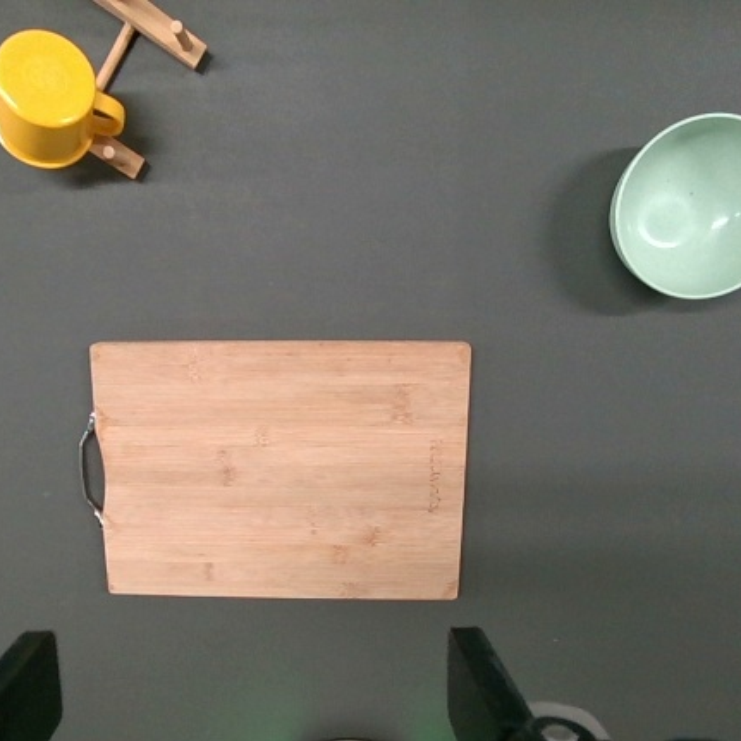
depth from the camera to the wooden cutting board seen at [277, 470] The wooden cutting board appears at a camera distance of 60.2cm.
